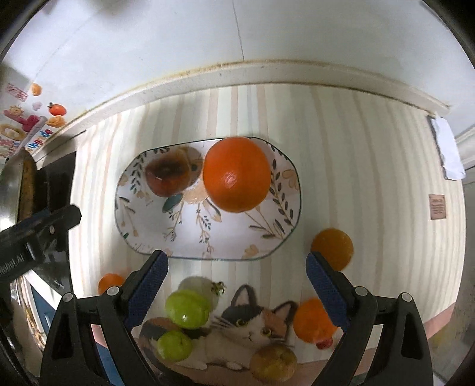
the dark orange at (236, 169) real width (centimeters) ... 7.1
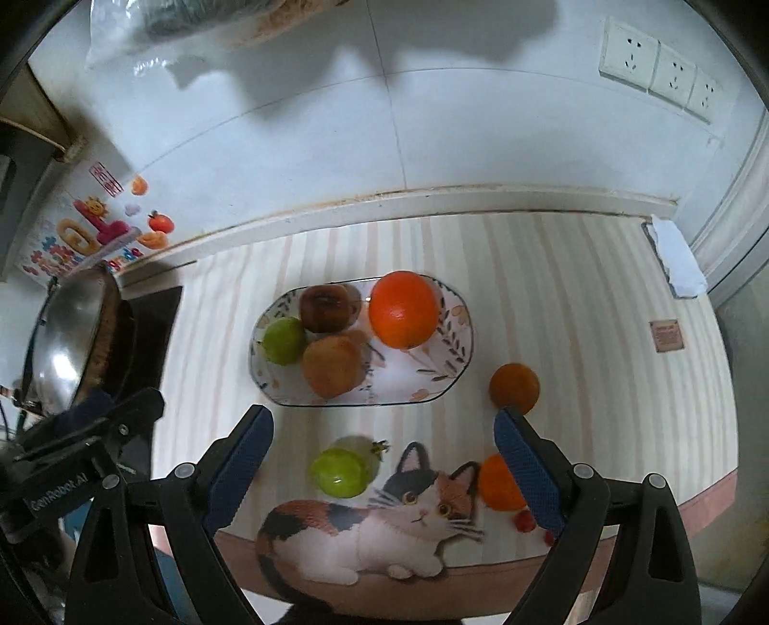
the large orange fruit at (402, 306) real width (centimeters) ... 7.1
